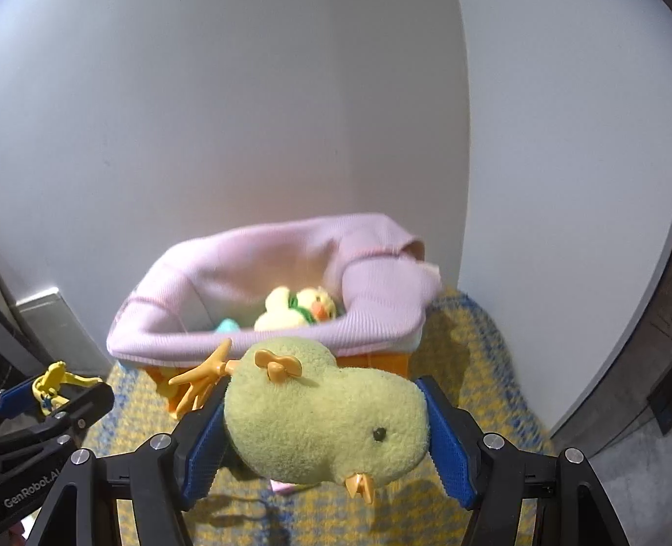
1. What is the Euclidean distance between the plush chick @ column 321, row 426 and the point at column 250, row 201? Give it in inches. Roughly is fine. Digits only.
17
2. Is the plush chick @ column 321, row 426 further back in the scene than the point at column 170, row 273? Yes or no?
No.
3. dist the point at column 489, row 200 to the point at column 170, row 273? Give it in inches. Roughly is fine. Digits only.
17
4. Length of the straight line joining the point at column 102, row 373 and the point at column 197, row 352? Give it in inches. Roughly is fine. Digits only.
32
